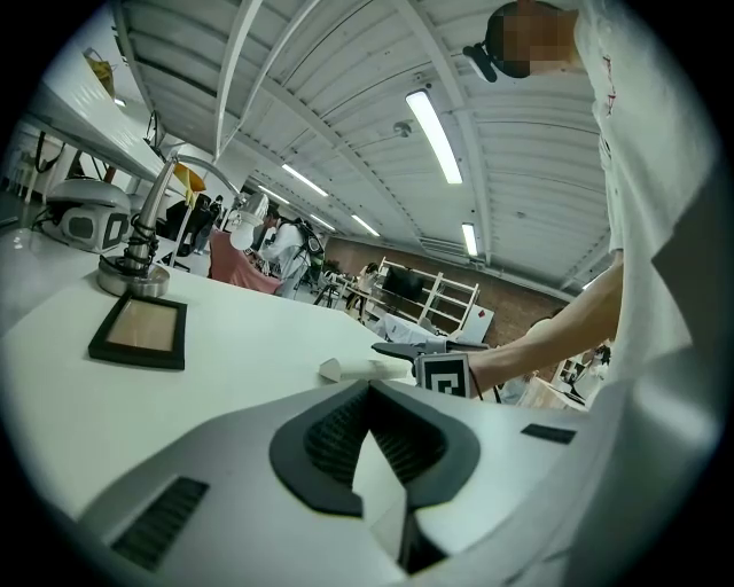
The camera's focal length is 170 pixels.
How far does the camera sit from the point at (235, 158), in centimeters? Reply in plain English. The z-distance from the camera to the point at (235, 158) is 312 cm.
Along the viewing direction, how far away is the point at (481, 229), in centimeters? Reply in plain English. The z-distance from the camera to the point at (481, 229) is 297 cm.
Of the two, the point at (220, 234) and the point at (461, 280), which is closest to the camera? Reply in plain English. Checking the point at (220, 234) against the point at (461, 280), the one with less depth is the point at (220, 234).
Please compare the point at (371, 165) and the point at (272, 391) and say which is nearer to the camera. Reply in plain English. Checking the point at (371, 165) against the point at (272, 391), the one with less depth is the point at (272, 391).
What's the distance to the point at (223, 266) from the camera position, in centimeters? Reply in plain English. The point at (223, 266) sits 117 cm from the camera.
